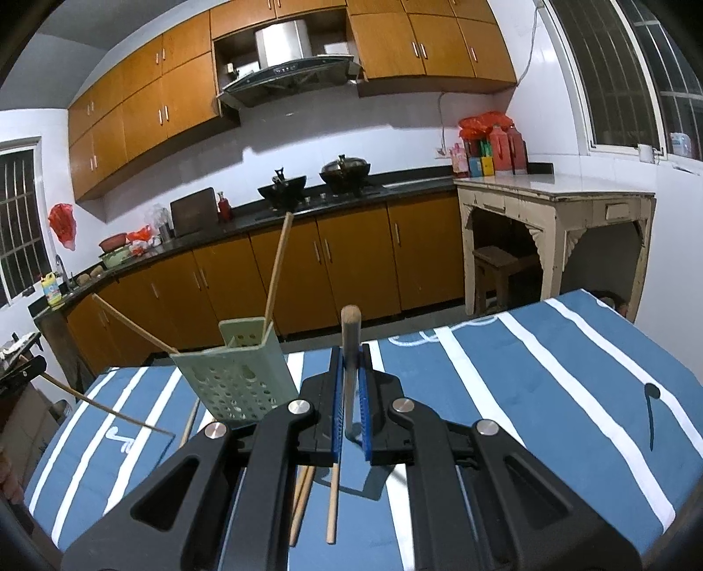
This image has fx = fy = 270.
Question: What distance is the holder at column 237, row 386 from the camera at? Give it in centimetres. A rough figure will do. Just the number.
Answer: 29

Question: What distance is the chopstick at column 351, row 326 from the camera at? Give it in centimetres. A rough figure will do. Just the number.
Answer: 10

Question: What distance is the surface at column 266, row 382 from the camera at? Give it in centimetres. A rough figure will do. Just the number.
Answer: 28

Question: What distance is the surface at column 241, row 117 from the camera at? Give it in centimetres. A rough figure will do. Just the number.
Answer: 164

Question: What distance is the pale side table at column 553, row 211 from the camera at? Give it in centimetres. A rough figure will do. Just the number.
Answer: 62

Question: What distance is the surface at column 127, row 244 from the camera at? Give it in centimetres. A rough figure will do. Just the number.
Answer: 174

